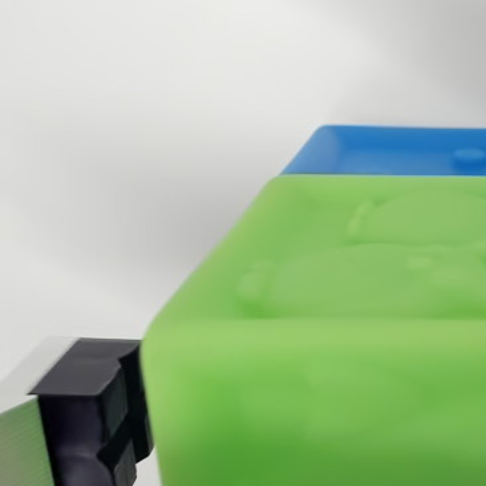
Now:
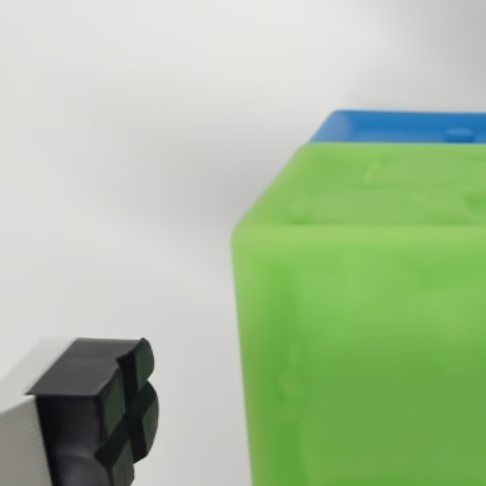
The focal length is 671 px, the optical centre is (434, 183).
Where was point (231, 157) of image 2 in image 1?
[199, 181]
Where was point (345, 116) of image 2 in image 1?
[334, 132]
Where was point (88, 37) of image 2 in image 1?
[25, 40]
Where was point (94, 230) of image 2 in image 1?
[39, 267]
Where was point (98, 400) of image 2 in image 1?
on the gripper
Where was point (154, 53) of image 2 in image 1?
[105, 59]
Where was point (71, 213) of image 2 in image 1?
[11, 246]
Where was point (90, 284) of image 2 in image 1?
[37, 329]
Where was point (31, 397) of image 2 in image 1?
on the gripper
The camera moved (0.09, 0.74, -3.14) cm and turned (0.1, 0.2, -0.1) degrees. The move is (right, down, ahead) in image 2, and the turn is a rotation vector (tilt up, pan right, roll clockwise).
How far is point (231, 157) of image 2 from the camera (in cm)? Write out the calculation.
In image 1: (199, 181)
Lens distortion: small
Corrected for the turn = (199, 181) rotated by (-0.1, -0.2, 0.1) degrees = (196, 182)
Shift in x = 196 - 231 = -35 px
Pixels from centre = 196 - 434 = -238 px
Depth = (focal length * move right - pixels from centre * move ahead) / shift = (671 * 0.09 - (-238) * (-3.14)) / (-35) = (60.39 - 747.32) / (-35) = -686.93 / (-35) = 19.6 cm
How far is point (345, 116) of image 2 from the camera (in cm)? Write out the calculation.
In image 1: (334, 132)
Lens distortion: small
Corrected for the turn = (334, 132) rotated by (-0.1, -0.2, 0.1) degrees = (332, 133)
Shift in y = 133 - 116 = 17 px
Pixels from centre = 133 - 183 = -50 px
Depth = (focal length * move down - pixels from centre * move ahead) / shift = (671 * 0.74 - (-50) * (-3.14)) / 17 = (496.54 - 157) / 17 = 339.54 / 17 = 20.0 cm
